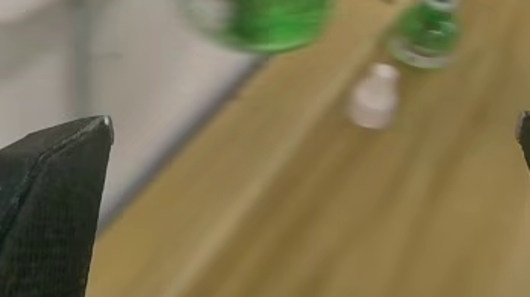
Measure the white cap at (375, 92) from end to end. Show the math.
Real span ≈ 4.2 cm
Endpoints: (367, 128), (383, 65)
Span in pixels = √((383 − 367)² + (128 − 65)²) = 65 px
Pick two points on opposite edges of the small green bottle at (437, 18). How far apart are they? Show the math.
Real span ≈ 3.8 cm
Endpoints: (409, 7), (459, 28)
Span in pixels = √((459 − 409)² + (28 − 7)²) = 54 px
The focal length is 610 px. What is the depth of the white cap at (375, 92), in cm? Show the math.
Depth = focal length × real span ÷ span in pixels = 610 × 4.2 ÷ 65 = 39.4 cm
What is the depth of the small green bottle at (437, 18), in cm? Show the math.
Depth = focal length × real span ÷ span in pixels = 610 × 3.8 ÷ 54 = 42.9 cm
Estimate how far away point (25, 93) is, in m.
0.207
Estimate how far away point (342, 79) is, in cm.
41.2
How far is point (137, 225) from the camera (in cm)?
31.4
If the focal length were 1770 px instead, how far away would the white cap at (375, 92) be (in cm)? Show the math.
Depth = focal length × real span ÷ span in pixels = 1770 × 4.2 ÷ 65 = 114.4 cm
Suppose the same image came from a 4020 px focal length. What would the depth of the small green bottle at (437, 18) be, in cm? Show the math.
Depth = focal length × real span ÷ span in pixels = 4020 × 3.8 ÷ 54 = 282.9 cm
